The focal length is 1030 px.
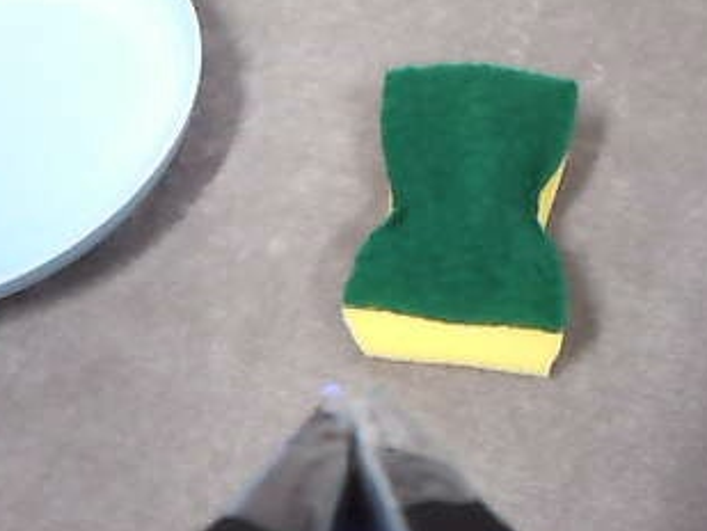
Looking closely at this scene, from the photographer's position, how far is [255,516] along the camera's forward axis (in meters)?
0.098

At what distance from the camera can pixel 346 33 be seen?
16.53 inches

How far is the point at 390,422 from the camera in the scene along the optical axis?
325 mm

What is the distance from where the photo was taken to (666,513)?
30.1cm

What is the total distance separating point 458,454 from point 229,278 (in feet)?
0.332

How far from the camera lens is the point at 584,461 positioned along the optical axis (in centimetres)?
31.2

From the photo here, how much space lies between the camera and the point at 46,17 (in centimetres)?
42.8

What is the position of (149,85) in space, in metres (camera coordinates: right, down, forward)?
(-0.079, -0.070, 0.398)

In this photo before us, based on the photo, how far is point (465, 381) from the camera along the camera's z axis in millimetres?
330

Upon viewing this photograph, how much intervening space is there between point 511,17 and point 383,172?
0.093m

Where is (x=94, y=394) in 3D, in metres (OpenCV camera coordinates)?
(-0.084, 0.042, 0.338)

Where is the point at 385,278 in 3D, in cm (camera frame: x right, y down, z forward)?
(1.0, 0.4, 31.6)

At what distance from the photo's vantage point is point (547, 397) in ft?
1.063

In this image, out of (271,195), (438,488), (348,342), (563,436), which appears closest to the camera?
(438,488)

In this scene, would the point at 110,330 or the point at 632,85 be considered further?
the point at 632,85

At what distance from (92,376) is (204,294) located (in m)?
0.046

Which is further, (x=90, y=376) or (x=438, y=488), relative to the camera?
(x=90, y=376)

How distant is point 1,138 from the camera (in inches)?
15.50

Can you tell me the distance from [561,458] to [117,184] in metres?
0.183

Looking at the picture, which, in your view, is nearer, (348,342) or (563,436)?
(563,436)

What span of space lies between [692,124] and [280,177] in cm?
15.3

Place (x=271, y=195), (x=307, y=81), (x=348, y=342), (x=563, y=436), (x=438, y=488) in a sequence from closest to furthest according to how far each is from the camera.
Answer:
(x=438, y=488), (x=563, y=436), (x=348, y=342), (x=271, y=195), (x=307, y=81)

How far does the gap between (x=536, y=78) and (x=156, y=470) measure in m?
0.178
